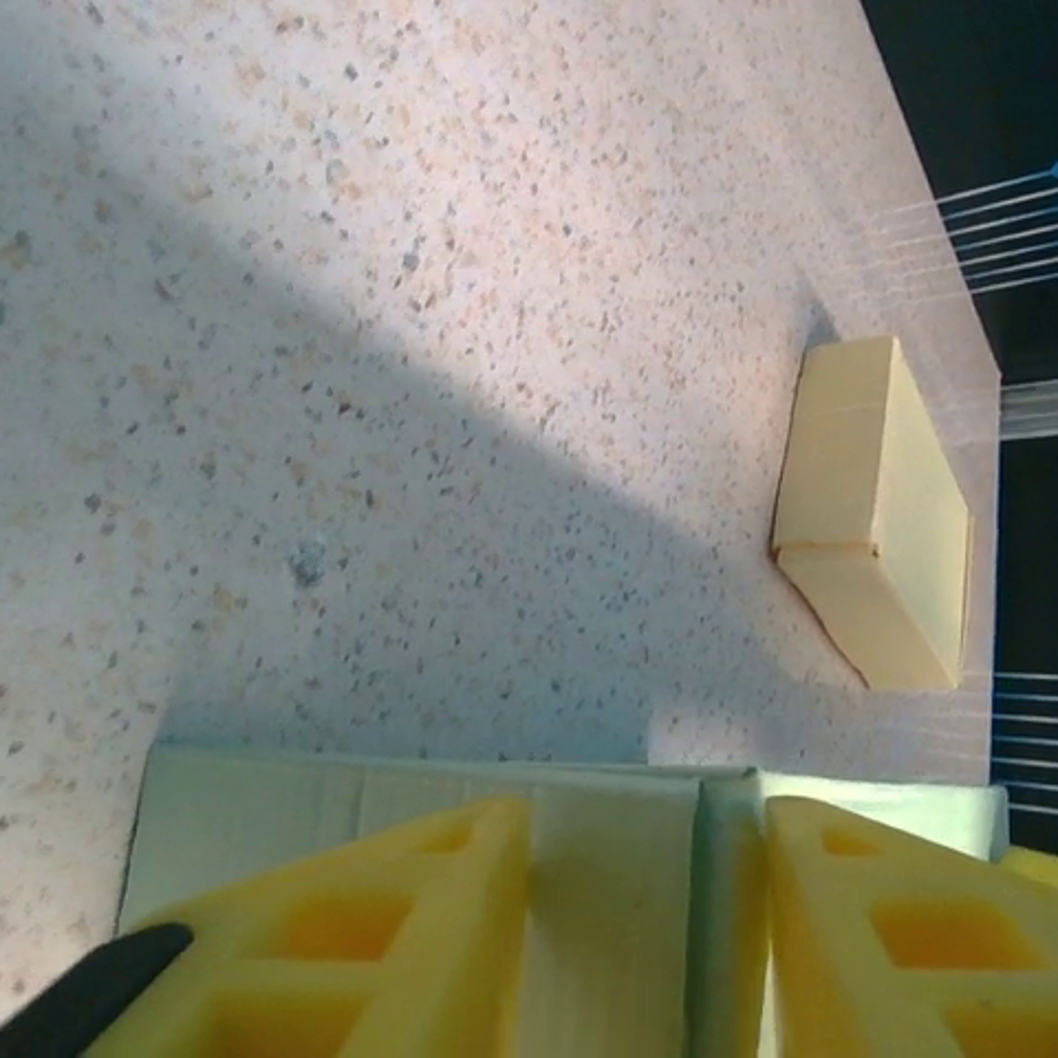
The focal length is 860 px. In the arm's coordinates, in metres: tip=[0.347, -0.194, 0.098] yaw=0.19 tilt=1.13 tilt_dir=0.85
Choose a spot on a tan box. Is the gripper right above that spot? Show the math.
Tan box: pixel (873, 534)
Going straight down, the gripper lands at: (416, 806)
Gap right in the image ≈ 0.235 m
Gap up in the image ≈ 0.060 m
Image right, in the arm's axes = (cos(yaw), sin(yaw)) = (cos(0.19), sin(0.19)) = (0.982, 0.189)
Image up, in the arm's axes = (-sin(yaw), cos(yaw)) = (-0.189, 0.982)
Move = gap right × image right + gap up × image up = 0.235 × (0.982, 0.189) + 0.060 × (-0.189, 0.982) = (0.219, 0.103) m
Goal = tip + move = (0.347, -0.194) + (0.219, 0.103) = (0.566, -0.091) m
Length of the move = √(0.219² + 0.103²) = 0.242 m
Lined up (within 0.02 m)? 0.242 ≥ 0.02, so no
